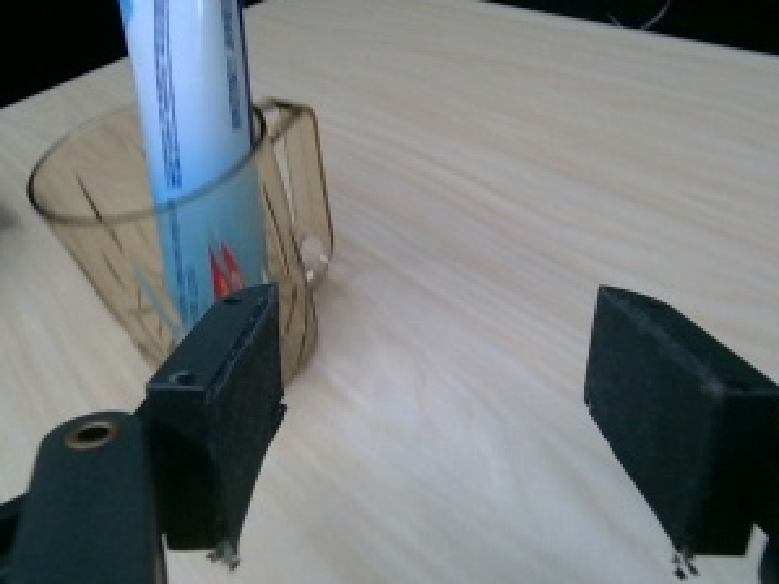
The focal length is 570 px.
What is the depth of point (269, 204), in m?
0.192
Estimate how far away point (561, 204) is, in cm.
29.3
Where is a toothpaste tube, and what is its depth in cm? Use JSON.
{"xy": [178, 1], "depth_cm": 16.4}
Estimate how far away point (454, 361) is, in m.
0.233
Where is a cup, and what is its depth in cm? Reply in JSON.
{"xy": [87, 183], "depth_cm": 20.0}
